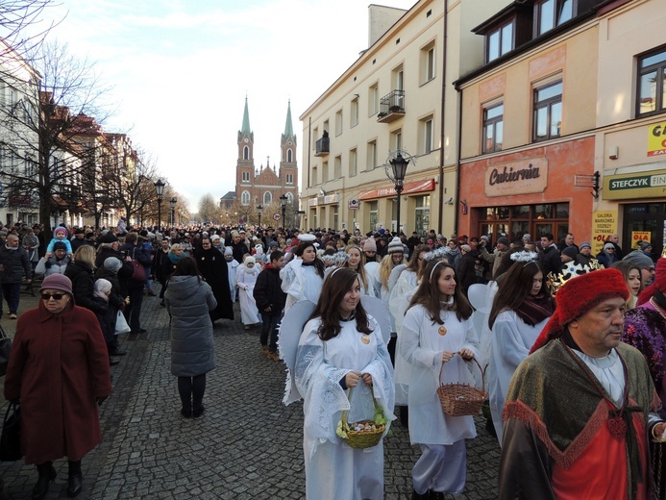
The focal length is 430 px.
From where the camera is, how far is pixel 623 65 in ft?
37.8

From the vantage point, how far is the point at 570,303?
81.1 inches

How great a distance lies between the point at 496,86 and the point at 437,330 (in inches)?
610

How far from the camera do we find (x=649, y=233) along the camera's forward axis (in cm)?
1111

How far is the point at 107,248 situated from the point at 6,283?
415 centimetres

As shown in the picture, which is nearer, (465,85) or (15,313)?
(15,313)

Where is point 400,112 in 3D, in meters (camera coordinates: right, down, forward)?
(3.59, -7.35, 23.16)

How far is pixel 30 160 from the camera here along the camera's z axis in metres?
14.6

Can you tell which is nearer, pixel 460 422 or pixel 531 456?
pixel 531 456

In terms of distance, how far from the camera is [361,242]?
1122 cm

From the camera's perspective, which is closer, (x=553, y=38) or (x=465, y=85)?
(x=553, y=38)

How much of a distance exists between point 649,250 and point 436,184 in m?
10.7

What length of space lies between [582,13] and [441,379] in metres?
13.5

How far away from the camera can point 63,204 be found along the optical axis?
17.3 meters

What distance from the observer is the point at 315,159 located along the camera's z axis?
38375mm

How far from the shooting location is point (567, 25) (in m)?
13.2

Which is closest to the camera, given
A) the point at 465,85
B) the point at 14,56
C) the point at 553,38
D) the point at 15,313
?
the point at 14,56

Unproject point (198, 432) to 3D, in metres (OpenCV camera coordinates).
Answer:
(-1.55, 2.09, 4.99)

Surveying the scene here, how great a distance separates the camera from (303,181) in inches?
1667

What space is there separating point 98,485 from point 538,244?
37.3 feet

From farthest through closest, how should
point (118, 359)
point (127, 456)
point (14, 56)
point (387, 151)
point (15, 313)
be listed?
point (387, 151)
point (15, 313)
point (118, 359)
point (14, 56)
point (127, 456)

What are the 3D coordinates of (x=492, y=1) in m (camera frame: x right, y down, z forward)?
(6.99, -10.89, 19.03)

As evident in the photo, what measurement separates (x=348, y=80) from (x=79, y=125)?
20043 mm
